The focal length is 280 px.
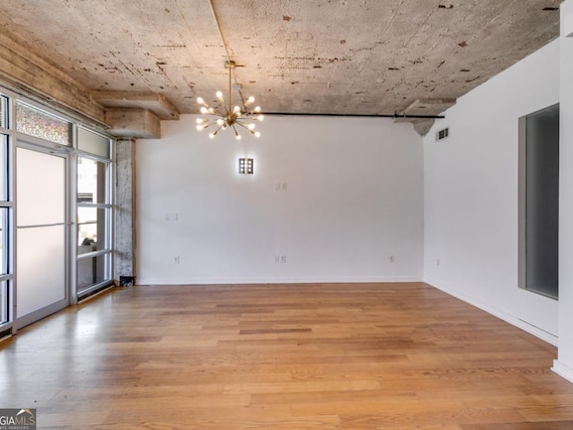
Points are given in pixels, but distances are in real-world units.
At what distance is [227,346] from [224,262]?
246 centimetres

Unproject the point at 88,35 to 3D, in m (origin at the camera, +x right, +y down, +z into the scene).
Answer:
(-1.97, -1.79, 2.81)

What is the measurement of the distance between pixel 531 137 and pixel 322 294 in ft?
11.2

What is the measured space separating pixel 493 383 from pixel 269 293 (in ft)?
10.1

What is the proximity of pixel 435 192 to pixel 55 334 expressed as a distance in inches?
226

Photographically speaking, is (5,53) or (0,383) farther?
(5,53)

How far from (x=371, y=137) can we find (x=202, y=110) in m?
3.24

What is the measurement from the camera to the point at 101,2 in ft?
7.71

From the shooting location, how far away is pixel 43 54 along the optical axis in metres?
3.16

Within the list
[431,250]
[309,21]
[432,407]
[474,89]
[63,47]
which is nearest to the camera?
[432,407]

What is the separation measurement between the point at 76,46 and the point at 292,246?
3.98 m

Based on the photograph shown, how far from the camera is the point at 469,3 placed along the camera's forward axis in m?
2.25

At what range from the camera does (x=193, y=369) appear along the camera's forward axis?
2394mm

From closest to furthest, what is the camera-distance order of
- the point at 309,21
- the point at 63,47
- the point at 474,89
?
the point at 309,21
the point at 63,47
the point at 474,89

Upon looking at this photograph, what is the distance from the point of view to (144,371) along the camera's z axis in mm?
2375

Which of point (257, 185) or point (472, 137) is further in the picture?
point (257, 185)

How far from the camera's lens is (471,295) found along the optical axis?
393cm

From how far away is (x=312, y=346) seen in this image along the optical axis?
2.75 m

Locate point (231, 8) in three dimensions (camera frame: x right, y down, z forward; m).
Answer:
(-0.47, -1.76, 2.37)

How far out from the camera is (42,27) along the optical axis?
2.69 metres

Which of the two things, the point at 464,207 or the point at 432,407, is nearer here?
the point at 432,407

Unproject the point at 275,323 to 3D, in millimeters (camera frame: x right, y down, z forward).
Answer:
(-131, 1314, 3339)

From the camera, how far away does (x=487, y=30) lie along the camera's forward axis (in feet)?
8.48
